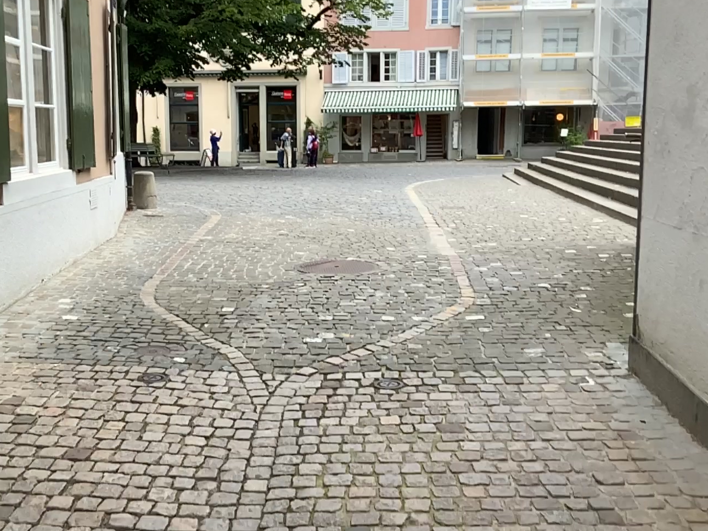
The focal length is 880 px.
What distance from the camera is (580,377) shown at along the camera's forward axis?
15.1ft

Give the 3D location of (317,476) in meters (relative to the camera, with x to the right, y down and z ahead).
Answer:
(-0.14, 0.81, 3.41)

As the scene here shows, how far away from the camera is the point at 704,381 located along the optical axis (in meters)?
3.62

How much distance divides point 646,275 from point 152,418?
2.36 meters

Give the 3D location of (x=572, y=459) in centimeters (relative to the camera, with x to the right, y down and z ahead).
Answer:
(85, 76, 354)

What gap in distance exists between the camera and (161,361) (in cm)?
478

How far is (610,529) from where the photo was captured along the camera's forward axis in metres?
2.96

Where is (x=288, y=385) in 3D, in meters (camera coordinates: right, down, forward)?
(-0.34, 0.62, 4.49)

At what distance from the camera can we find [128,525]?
2952 mm

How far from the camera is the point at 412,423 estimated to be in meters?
3.97

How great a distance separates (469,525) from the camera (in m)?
2.99

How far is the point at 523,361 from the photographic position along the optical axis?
4.87 m

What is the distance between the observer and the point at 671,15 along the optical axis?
12.8ft
